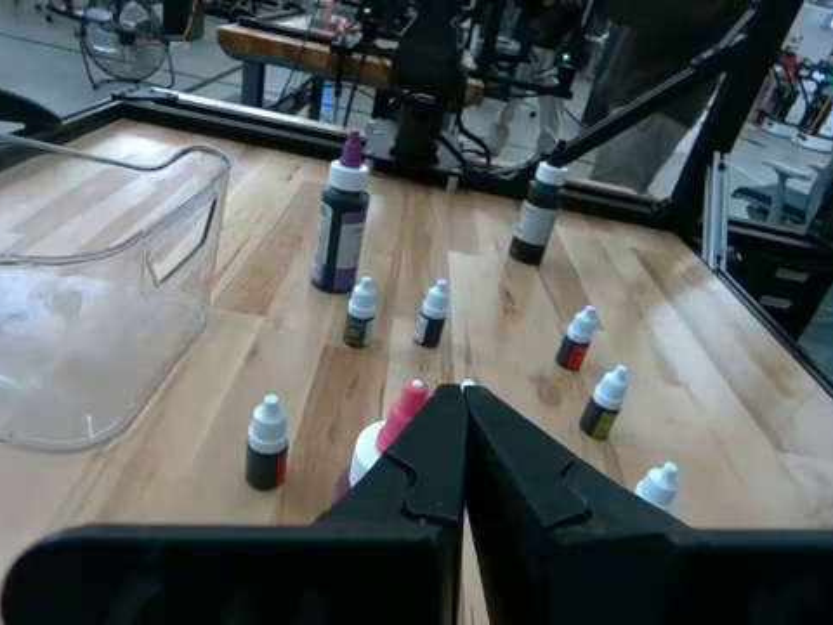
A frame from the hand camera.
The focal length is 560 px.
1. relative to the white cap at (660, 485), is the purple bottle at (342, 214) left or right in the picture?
left
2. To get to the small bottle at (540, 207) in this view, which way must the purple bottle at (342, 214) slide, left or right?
right
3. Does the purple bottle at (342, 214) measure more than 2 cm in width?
yes
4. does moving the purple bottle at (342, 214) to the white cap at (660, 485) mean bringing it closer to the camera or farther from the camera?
closer
